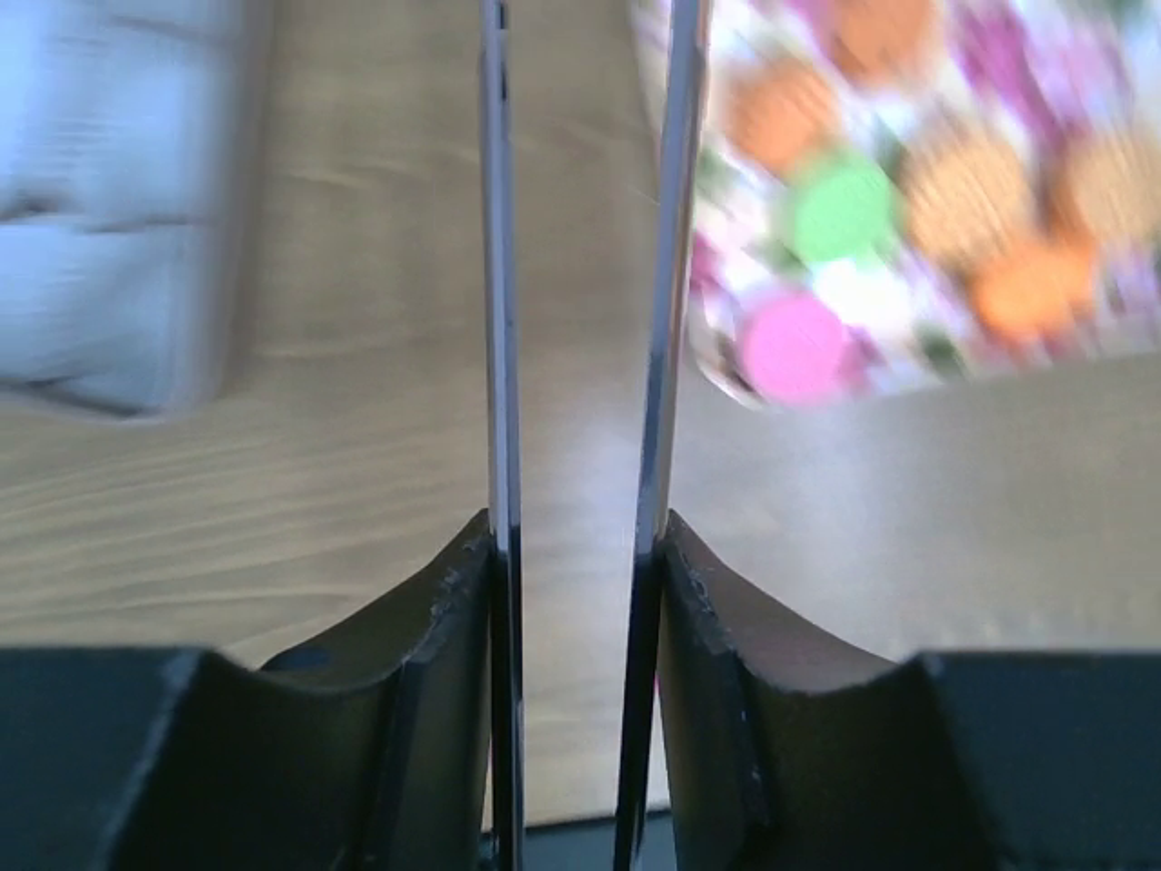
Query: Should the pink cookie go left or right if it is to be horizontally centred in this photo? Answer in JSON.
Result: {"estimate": "left"}
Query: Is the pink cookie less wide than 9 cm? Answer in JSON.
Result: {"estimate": true}
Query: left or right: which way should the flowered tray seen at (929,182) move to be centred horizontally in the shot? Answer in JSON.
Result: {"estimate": "left"}
